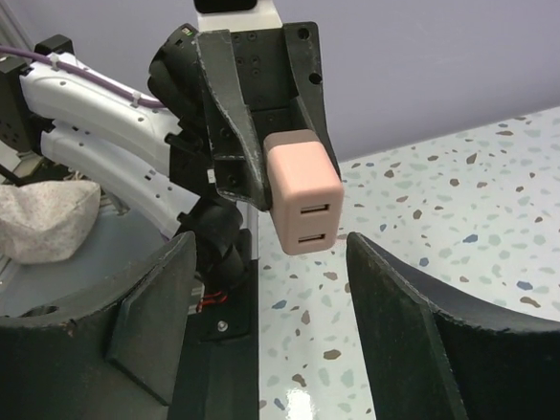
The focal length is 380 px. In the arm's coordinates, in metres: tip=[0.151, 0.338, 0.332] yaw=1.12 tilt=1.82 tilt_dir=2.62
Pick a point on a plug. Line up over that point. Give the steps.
Plug: pixel (302, 195)
Where the gripper would land: below the image
Gap right in the image ≈ 0.017 m
Gap up in the image ≈ 0.009 m
Image right, in the arm's axes = (cos(yaw), sin(yaw)) = (cos(1.12), sin(1.12)) = (0.436, 0.900)
Image up, in the arm's axes = (-sin(yaw), cos(yaw)) = (-0.900, 0.436)
Move = gap right · image right + gap up · image up = 0.017 · (0.436, 0.900) + 0.009 · (-0.900, 0.436) = (-0.001, 0.019) m
New position = tip + move = (0.151, 0.338) + (-0.001, 0.019) = (0.150, 0.357) m
Distance to move = √((-0.001)² + 0.019²) = 0.019 m
Lined up before moving (within 0.02 m)? 0.019 < 0.02, so yes
